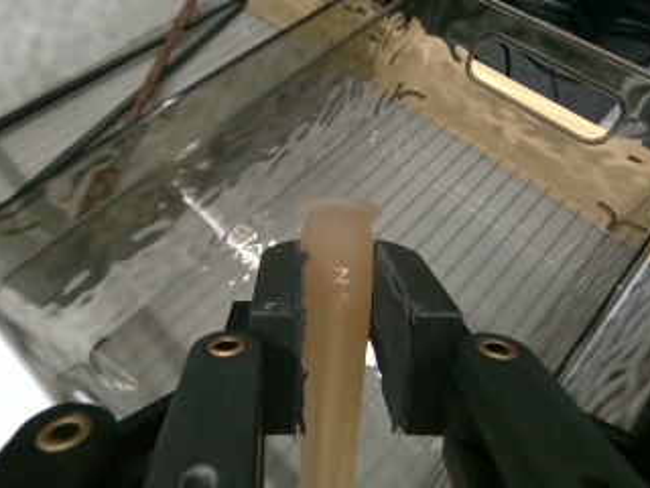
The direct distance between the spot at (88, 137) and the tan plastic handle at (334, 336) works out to 10.0 inches.
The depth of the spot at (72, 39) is 11.1 inches.
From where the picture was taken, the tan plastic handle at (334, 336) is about 3.3 inches away.
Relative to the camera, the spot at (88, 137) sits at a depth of 10.6 inches.
